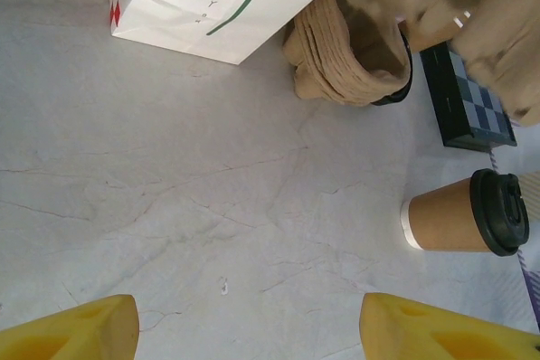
Q: In order to align with the takeout coffee at [454, 215], should the arm translate left or right?
A: Pretty sure it's right.
Q: how much further forward from fingertips to the takeout coffee at [454, 215]
Give it in centimetres.
A: Something like 23.4cm.
